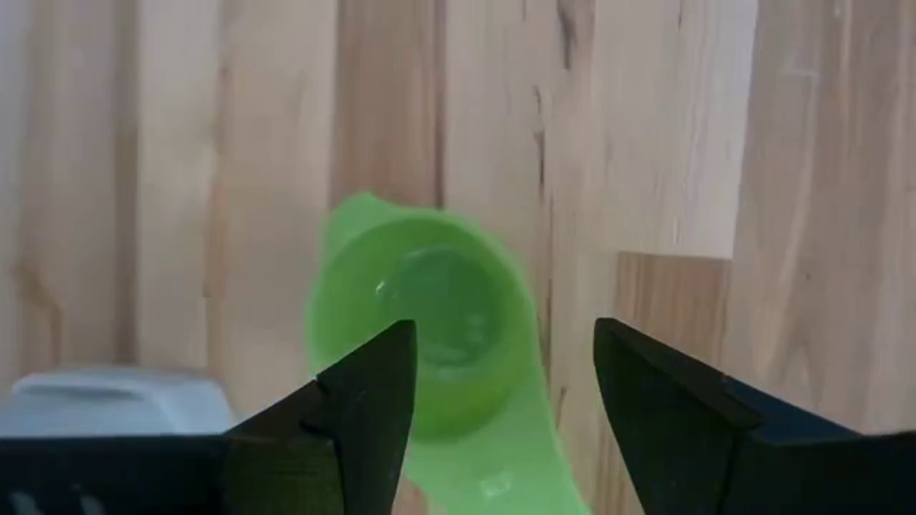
Input: How much more forward travel do the fingers need to be level with the green cup located at column 415, row 266?
1. 0.029 metres
2. 0.042 metres
Output: 2. 0.042 metres
Input: Where's the green cup located at column 415, row 266 relative to the claw, left or right?
1. right
2. left
Output: 2. left
